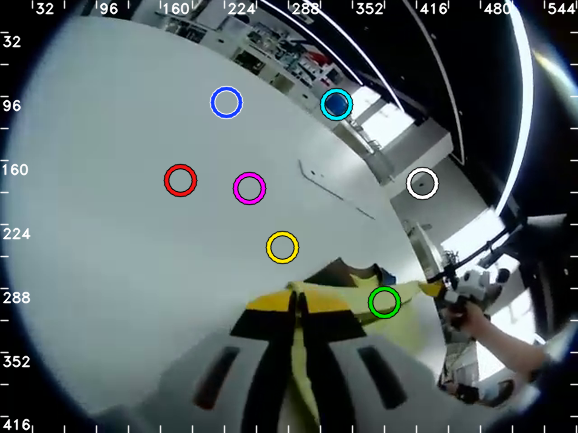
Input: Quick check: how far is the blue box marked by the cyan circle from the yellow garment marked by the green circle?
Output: 2.56 m or so.
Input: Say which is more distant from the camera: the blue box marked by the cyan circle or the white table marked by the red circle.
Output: The blue box is further.
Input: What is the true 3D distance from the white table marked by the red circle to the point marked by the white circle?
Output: About 5.47 m, straight-line.
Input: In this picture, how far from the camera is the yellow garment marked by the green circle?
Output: The yellow garment marked by the green circle sits about 0.21 m away.
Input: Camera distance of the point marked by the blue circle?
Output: I'd say 0.32 m.
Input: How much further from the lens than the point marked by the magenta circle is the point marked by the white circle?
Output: The gap is 4.05 m.
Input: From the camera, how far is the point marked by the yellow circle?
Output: The camera is 0.20 m from the point marked by the yellow circle.
